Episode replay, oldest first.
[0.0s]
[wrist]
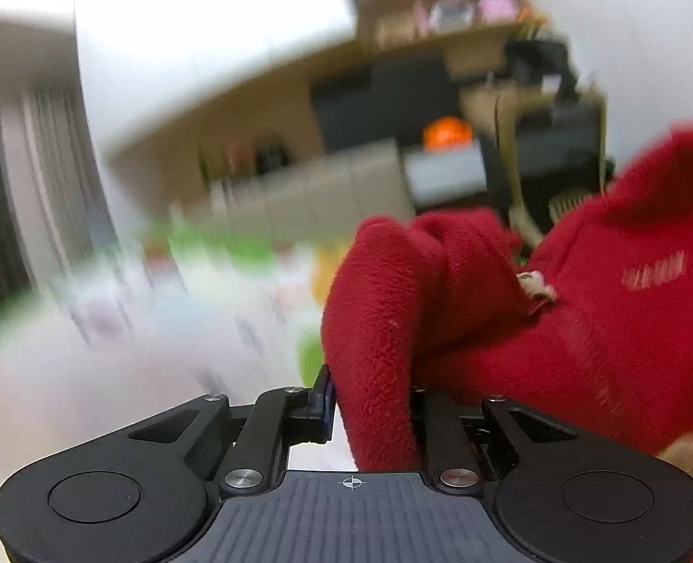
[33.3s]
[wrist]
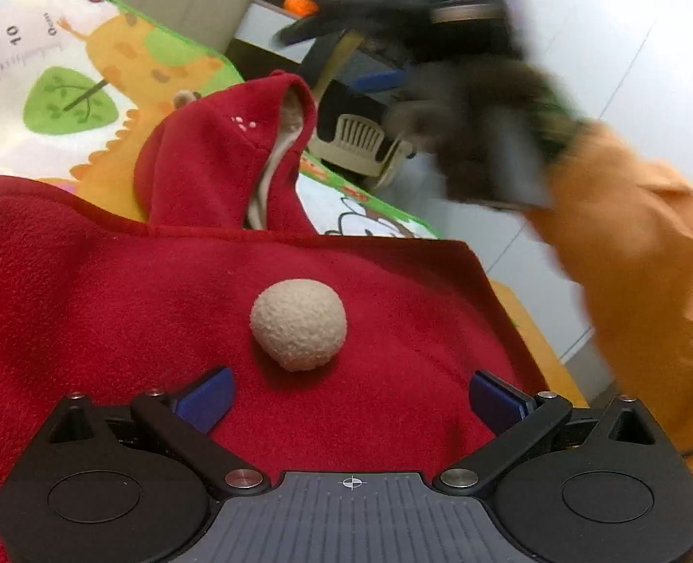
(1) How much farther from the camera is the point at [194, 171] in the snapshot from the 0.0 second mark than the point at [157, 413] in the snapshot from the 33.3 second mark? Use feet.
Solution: 6 feet.
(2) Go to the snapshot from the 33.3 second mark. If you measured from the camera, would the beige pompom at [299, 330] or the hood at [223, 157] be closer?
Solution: The beige pompom.
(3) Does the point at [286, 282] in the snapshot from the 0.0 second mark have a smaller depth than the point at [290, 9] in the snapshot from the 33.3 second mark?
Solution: Yes.
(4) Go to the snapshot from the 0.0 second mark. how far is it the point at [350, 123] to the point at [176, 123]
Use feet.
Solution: 3 feet.
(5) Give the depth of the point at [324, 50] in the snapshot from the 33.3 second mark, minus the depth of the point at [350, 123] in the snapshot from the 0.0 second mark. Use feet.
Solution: -3 feet.
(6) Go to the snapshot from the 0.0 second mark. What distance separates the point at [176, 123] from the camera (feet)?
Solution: 6 feet.
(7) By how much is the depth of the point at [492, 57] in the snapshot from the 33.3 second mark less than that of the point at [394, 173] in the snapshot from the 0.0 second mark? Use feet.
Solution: 4 feet.
